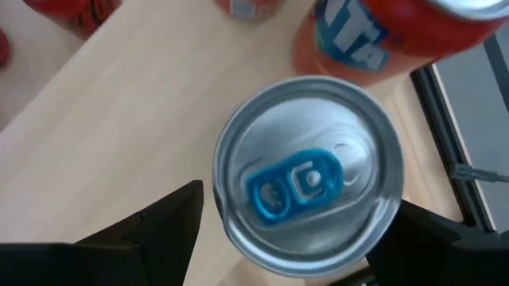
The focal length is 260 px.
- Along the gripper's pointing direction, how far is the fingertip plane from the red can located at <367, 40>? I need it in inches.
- About 0.6 inches.
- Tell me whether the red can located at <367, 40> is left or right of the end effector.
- Right.
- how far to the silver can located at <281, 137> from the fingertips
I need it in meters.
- About 0.040 meters.
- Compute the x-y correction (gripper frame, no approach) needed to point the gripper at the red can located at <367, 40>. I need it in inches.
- Right: 1.4 inches, then up: 2.3 inches.
